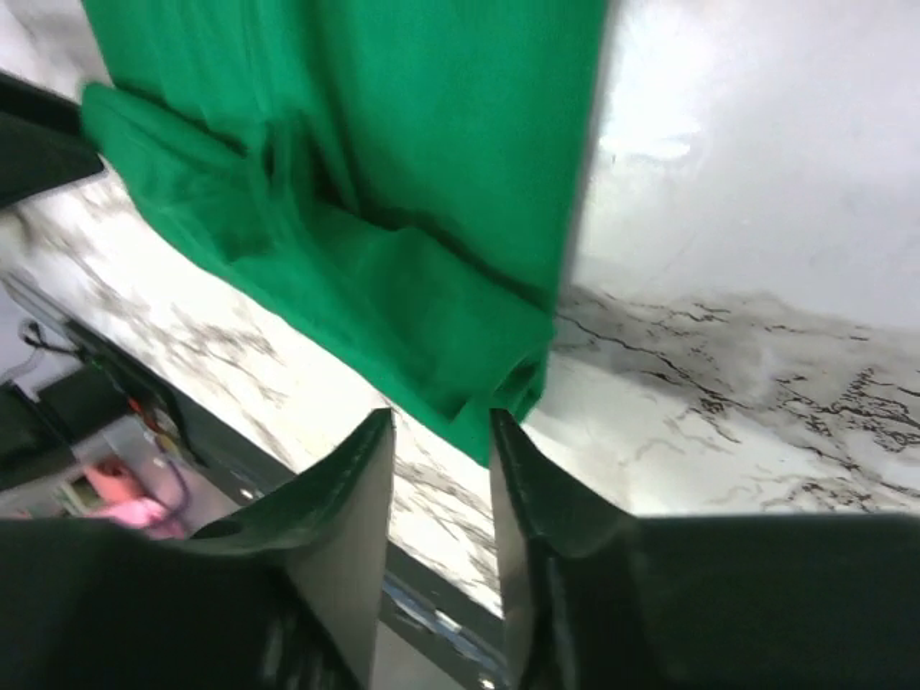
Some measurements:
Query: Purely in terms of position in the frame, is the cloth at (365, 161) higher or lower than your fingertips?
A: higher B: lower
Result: A: higher
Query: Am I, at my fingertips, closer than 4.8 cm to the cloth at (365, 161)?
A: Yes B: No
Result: B: No
